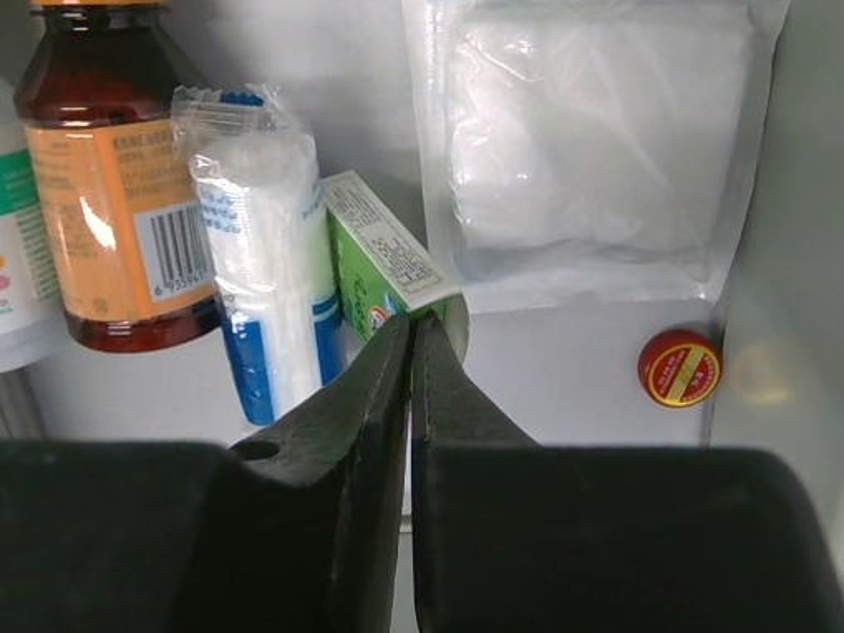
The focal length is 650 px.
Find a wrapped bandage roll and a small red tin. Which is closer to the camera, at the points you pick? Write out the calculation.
Wrapped bandage roll: at (267, 254), depth: about 15.8 cm
Small red tin: at (679, 367), depth: about 20.6 cm
Comparison: 15.8 < 20.6
Closer: wrapped bandage roll
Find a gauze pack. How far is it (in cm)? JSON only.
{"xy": [599, 105], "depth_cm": 15.9}
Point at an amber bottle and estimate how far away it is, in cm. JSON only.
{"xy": [100, 171], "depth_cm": 14.3}
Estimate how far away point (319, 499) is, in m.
0.044
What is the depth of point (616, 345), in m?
0.210
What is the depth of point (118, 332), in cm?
15.8
